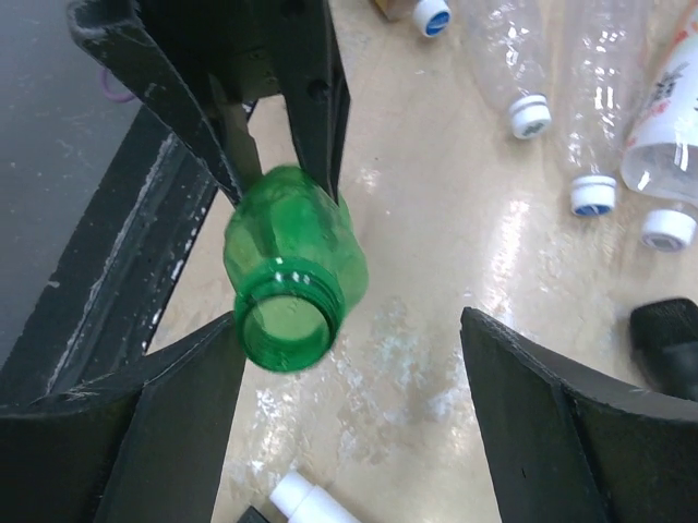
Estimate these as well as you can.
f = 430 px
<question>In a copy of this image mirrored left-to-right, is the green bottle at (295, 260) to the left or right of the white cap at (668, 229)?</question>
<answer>right</answer>
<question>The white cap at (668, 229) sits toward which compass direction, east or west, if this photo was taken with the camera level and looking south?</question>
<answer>west</answer>
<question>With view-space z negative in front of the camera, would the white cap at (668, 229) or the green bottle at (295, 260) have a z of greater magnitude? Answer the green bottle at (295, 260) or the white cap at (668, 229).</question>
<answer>the white cap</answer>
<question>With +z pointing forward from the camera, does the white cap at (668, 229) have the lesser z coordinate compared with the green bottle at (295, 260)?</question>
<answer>no</answer>
